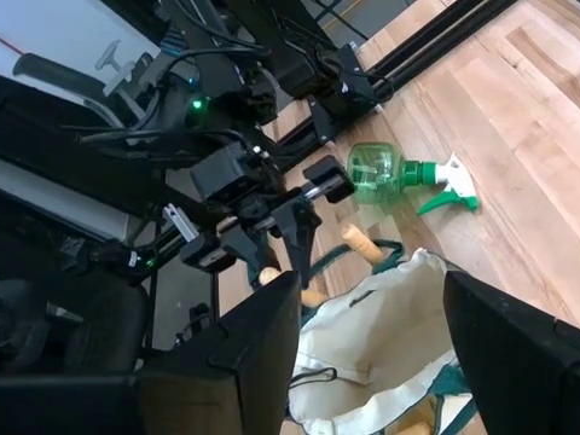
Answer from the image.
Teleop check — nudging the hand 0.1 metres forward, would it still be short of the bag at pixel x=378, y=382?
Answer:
Yep
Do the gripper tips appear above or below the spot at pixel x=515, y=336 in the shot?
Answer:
In the shot, the gripper tips are above the spot at pixel x=515, y=336.
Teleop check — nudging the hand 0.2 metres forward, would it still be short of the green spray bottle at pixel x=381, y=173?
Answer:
Yep
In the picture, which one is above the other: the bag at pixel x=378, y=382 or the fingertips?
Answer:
The fingertips appear above the bag at pixel x=378, y=382 in the picture.
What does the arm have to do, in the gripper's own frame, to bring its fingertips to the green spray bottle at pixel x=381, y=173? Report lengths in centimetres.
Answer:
Shift 4.0 centimetres to the right, 7.3 centimetres down and 42.0 centimetres forward.
